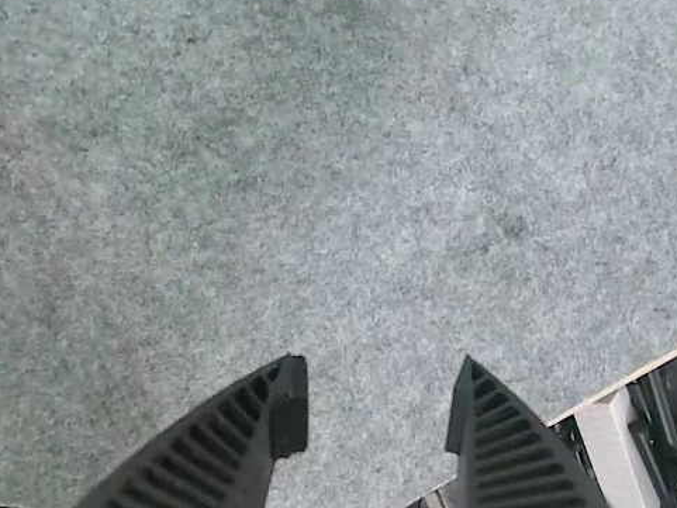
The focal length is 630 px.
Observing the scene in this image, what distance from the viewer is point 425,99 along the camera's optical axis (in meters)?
0.291

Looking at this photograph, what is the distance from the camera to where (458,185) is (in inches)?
11.74

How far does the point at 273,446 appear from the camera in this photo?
0.117 meters

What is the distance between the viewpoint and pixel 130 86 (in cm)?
25.8

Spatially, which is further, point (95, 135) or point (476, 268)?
point (476, 268)

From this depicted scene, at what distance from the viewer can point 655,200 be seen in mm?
327

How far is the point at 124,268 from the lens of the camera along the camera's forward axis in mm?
261

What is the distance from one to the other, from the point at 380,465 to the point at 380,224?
0.370 ft

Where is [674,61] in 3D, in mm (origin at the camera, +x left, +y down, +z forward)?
(-171, -98, 324)

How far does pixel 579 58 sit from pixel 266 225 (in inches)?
6.83

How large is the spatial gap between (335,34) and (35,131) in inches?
5.06

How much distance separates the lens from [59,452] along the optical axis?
0.257 meters

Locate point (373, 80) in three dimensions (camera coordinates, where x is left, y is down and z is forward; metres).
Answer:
(-0.016, -0.077, 0.285)

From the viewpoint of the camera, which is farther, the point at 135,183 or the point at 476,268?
the point at 476,268

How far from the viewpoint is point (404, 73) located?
0.945 ft

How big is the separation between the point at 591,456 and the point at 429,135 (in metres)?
0.909

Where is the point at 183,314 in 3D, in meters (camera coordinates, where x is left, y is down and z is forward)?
(0.065, 0.026, 0.267)

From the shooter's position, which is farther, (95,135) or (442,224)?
(442,224)

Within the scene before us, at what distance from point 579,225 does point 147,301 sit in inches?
8.23

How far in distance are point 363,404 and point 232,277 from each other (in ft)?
0.277

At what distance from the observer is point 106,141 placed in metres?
0.257
